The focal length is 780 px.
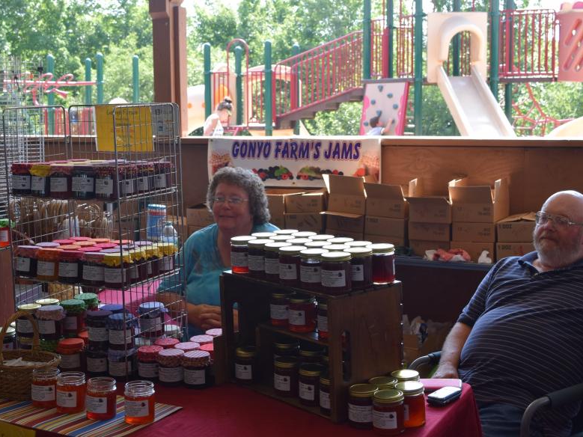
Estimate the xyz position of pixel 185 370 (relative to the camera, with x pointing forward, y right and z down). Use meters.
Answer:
(2.63, -0.36, 0.51)

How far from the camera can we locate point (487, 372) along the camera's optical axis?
3.29 metres

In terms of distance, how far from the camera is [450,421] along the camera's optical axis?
7.90 ft

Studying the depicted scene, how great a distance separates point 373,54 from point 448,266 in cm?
1262

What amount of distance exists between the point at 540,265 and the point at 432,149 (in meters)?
1.70

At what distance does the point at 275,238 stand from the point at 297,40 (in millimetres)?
27541

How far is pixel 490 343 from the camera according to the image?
3366 mm

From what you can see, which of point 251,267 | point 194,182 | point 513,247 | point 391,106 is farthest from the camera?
point 391,106

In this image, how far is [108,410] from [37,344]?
449 millimetres

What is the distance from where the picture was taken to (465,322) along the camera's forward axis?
11.9 ft

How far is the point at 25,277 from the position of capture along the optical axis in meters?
2.84

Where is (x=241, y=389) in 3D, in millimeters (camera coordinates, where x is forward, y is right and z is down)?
(2624, -169, 576)

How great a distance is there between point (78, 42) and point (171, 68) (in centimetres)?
2390

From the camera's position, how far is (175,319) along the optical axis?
119 inches

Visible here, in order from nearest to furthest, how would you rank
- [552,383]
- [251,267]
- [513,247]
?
1. [251,267]
2. [552,383]
3. [513,247]

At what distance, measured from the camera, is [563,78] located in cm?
1159

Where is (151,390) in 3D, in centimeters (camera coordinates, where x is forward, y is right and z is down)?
(234, -42, 52)

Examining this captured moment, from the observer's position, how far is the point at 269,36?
29.5m

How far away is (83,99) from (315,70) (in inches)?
578

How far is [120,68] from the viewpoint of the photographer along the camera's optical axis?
26862 mm

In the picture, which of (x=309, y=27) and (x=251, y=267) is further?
(x=309, y=27)

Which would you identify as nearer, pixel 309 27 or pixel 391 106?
pixel 391 106

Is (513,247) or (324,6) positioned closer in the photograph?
(513,247)
